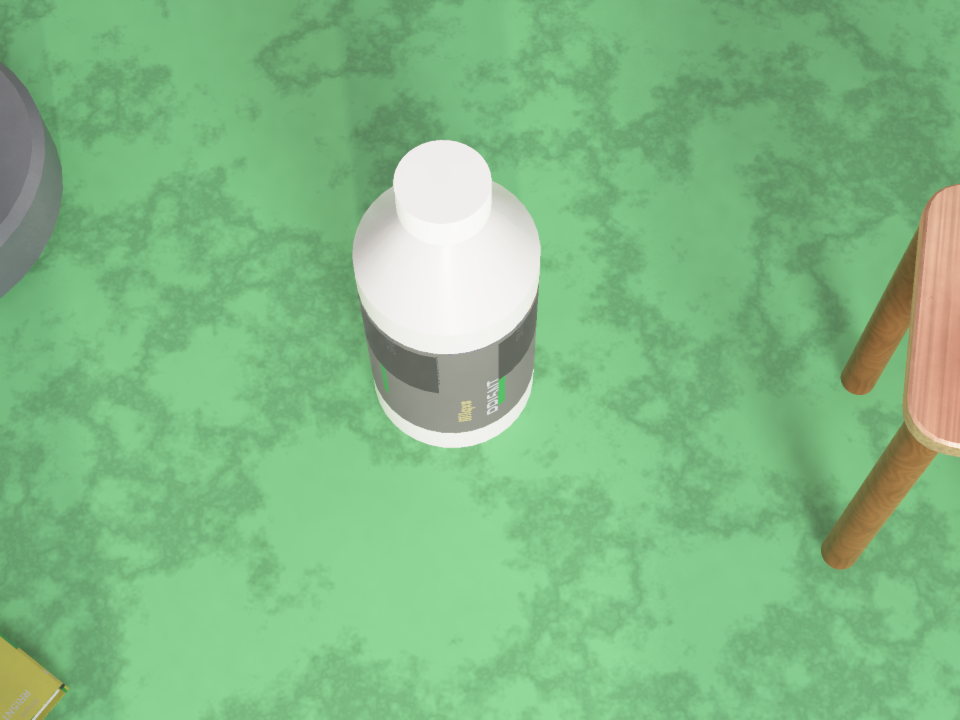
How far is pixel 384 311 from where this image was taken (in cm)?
47.7

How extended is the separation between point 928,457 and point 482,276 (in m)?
0.15

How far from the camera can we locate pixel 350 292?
59.3 centimetres

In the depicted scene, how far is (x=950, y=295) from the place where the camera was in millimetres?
442

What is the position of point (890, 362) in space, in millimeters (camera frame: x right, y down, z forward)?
(162, 1, 578)

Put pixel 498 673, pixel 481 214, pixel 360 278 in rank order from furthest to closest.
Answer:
pixel 498 673
pixel 360 278
pixel 481 214

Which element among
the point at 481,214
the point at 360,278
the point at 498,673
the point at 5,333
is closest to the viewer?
the point at 481,214

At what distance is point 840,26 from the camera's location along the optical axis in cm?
64.7

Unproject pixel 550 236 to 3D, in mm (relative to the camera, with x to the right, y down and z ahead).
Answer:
(29, -51, 604)

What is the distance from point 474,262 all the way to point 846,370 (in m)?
0.18

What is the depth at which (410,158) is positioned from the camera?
45.2 centimetres

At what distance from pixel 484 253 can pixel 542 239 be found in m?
0.14

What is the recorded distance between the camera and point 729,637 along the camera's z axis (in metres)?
0.53

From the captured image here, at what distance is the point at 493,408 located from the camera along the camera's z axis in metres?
0.54

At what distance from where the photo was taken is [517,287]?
477 mm

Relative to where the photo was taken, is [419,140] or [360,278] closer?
[360,278]

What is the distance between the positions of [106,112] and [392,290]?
224 mm

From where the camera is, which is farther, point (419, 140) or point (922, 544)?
point (419, 140)

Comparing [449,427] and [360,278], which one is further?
[449,427]

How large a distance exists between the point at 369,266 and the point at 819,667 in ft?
0.72

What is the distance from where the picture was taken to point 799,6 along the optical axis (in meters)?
0.65

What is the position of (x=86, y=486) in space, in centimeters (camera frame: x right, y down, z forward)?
(-15.0, 4.8, 55.9)

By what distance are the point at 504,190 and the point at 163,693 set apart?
21.7cm
